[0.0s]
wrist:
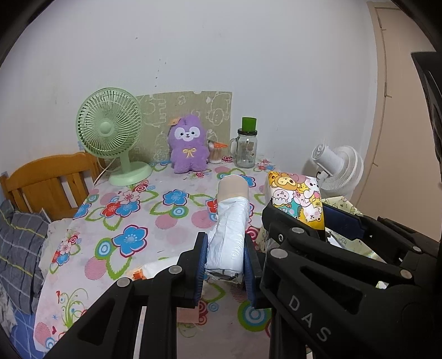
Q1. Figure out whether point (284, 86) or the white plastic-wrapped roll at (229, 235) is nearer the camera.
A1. The white plastic-wrapped roll at (229, 235)

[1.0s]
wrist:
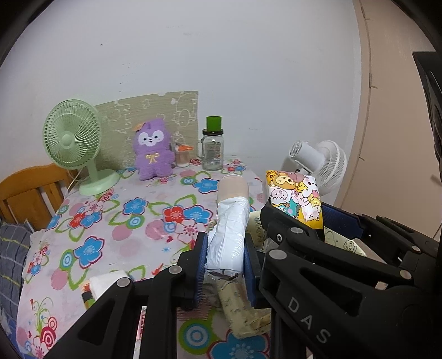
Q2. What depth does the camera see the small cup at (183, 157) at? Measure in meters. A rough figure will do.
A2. 0.62 m

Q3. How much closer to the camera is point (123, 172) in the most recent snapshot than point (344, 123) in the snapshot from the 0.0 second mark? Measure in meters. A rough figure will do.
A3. 0.21 m

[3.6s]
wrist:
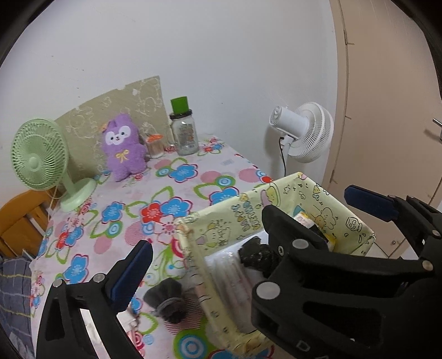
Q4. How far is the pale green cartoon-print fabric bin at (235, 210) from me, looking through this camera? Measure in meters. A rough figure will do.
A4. 0.21 m

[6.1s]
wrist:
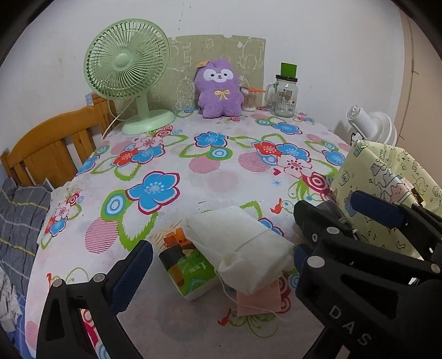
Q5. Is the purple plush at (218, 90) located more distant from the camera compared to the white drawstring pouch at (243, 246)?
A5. Yes

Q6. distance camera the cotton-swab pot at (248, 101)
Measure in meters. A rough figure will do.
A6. 0.53 m

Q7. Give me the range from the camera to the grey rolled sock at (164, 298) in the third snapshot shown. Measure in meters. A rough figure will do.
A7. 0.17 m

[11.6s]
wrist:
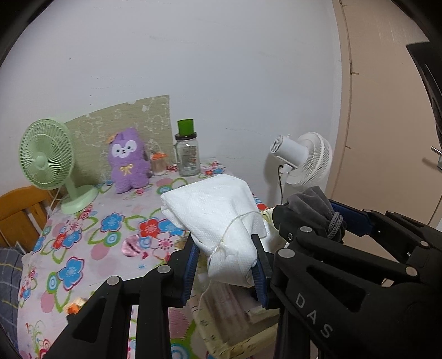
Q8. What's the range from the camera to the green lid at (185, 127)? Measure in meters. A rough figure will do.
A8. 0.52 m

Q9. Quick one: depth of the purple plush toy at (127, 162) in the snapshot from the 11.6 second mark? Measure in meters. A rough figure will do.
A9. 0.49 m

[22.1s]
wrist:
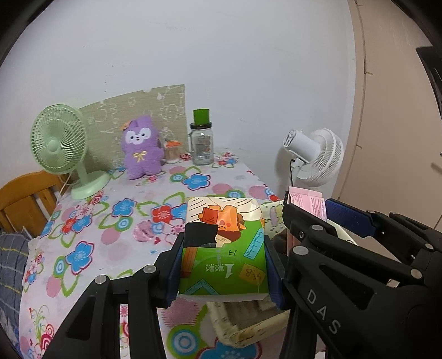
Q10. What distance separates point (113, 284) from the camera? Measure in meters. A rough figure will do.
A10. 0.06 m

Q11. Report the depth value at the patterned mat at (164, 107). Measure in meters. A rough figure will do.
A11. 0.58 m

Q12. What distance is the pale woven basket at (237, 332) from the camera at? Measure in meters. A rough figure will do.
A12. 0.10 m

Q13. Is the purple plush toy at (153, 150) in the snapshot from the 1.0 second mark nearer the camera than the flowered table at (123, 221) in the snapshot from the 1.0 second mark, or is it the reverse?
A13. The flowered table

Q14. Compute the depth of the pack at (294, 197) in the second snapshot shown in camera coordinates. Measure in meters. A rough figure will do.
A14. 0.13 m

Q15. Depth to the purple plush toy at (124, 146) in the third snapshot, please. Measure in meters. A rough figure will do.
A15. 0.47 m

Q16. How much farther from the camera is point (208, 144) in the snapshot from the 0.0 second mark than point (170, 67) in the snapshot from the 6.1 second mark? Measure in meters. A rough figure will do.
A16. 0.20 m

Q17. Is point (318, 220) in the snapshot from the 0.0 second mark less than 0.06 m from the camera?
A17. No

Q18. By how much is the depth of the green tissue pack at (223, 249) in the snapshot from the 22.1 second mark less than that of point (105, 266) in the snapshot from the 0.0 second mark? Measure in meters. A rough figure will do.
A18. 0.15 m

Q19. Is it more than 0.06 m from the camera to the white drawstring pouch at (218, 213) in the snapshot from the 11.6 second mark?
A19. Yes

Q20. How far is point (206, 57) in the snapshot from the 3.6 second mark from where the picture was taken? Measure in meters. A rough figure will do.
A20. 0.54 m

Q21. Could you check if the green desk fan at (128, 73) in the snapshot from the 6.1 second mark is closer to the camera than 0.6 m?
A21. Yes

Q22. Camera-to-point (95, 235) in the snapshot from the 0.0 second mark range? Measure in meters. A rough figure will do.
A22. 0.31 m

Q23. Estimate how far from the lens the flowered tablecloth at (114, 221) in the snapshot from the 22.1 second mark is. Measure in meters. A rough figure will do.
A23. 0.35 m

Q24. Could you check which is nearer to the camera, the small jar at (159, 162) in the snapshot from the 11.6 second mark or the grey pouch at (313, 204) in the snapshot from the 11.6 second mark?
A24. The grey pouch

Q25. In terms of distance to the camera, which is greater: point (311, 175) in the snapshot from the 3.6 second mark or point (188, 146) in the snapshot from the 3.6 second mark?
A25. Point (311, 175) in the snapshot from the 3.6 second mark

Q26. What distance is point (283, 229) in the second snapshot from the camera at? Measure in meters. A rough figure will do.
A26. 0.10 m

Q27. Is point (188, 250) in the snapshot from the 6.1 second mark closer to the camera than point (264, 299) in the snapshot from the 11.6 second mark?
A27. No

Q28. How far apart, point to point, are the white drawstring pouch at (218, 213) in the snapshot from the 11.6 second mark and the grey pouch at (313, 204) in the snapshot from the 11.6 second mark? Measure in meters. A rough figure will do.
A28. 0.07 m

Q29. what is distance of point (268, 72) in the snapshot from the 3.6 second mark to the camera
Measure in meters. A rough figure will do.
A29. 0.66 m

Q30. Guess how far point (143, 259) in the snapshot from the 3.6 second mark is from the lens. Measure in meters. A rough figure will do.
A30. 0.09 m

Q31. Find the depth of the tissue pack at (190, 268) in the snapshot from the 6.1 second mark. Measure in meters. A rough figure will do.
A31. 0.13 m

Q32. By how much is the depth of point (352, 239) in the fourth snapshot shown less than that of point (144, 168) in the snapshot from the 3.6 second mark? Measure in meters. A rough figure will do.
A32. 0.45 m

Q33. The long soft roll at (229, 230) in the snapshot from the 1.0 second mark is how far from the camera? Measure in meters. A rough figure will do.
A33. 0.11 m

